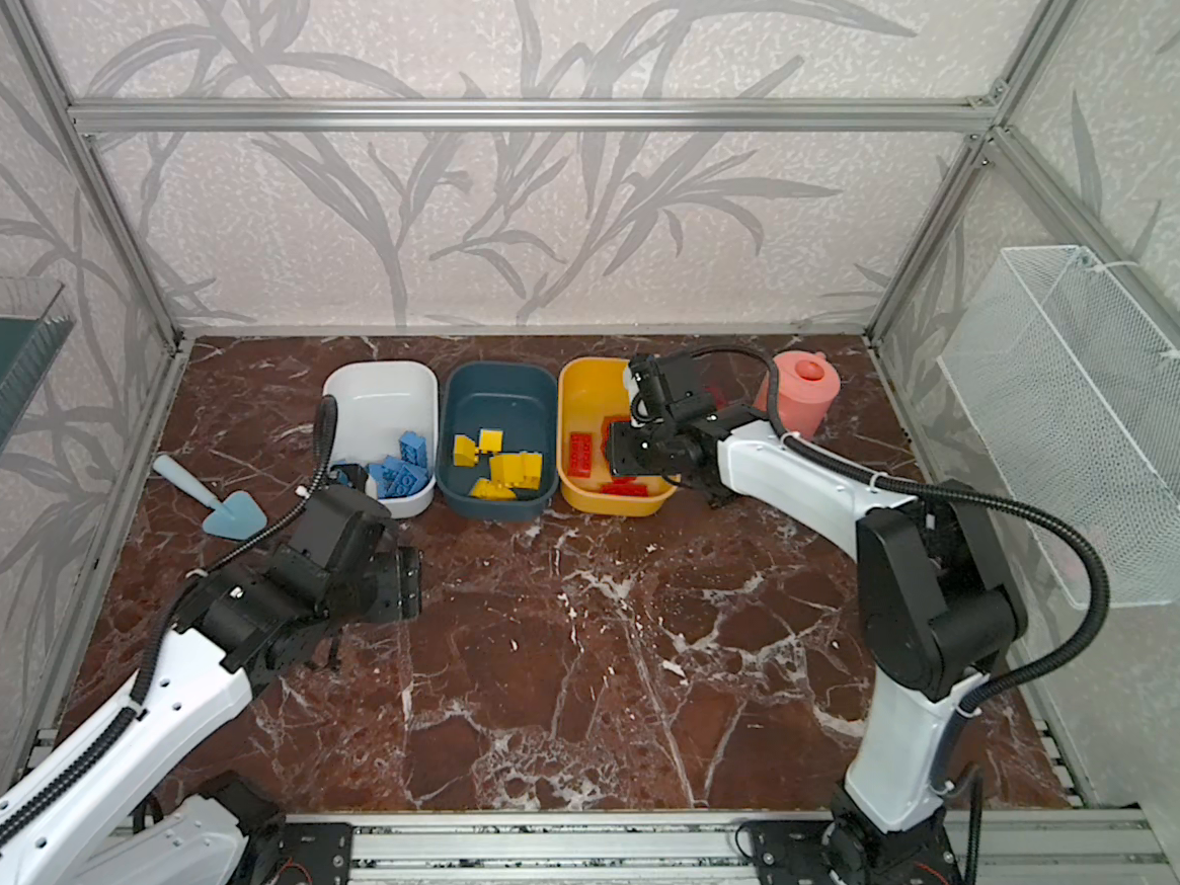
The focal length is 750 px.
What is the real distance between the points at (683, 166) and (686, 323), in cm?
31.7
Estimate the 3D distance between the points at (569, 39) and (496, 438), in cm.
52.8
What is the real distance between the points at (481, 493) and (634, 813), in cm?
41.5
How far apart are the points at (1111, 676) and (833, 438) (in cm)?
41.1
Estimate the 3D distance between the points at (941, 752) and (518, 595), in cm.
47.7
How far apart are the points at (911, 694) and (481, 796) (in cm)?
46.2
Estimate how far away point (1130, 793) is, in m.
0.796
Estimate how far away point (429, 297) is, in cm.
122.6
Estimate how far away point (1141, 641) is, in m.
0.785
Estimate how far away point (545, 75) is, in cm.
95.0
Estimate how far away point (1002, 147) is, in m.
0.956
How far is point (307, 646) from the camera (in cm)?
55.7
